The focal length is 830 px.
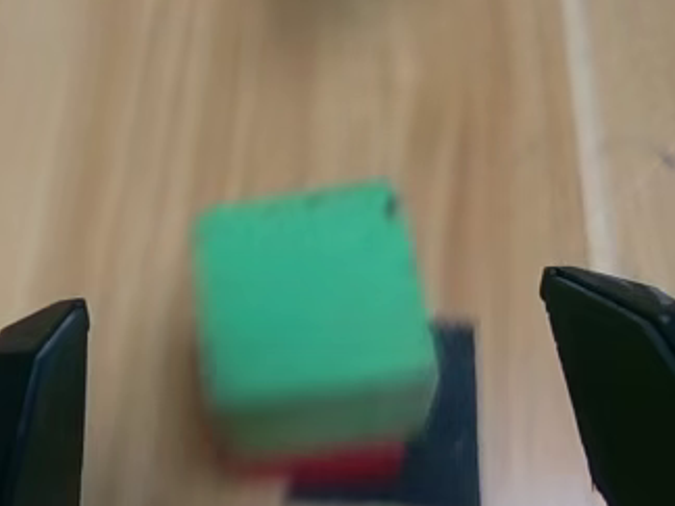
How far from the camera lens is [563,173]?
259 mm

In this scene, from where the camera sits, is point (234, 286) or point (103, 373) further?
point (103, 373)

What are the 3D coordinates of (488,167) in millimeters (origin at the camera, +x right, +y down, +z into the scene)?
(45, -26, 260)

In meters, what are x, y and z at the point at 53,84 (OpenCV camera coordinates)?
(-0.099, -0.059, 0.277)

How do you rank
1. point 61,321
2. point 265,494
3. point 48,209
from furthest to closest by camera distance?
point 48,209 > point 265,494 > point 61,321

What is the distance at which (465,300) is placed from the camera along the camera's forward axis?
23.8 centimetres

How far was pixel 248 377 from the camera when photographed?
0.147m

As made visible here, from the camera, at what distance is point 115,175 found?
0.847 ft

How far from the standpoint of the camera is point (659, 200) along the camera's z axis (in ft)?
0.834

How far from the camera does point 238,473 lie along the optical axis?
21.3 cm

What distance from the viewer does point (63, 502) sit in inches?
3.75

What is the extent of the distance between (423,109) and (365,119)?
1.9 centimetres

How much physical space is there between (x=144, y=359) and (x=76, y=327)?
0.400 feet

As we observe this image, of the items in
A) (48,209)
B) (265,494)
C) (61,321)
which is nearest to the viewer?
(61,321)

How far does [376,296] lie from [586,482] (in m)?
0.097

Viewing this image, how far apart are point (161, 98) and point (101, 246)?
2.32 inches

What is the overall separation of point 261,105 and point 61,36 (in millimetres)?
81

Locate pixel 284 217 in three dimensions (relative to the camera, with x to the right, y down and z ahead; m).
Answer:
(-0.010, -0.007, 0.159)

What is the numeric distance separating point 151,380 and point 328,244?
93 millimetres

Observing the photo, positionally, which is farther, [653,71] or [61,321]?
[653,71]

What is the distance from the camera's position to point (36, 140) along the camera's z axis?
265 millimetres

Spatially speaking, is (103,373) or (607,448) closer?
(607,448)

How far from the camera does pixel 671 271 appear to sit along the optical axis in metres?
0.243
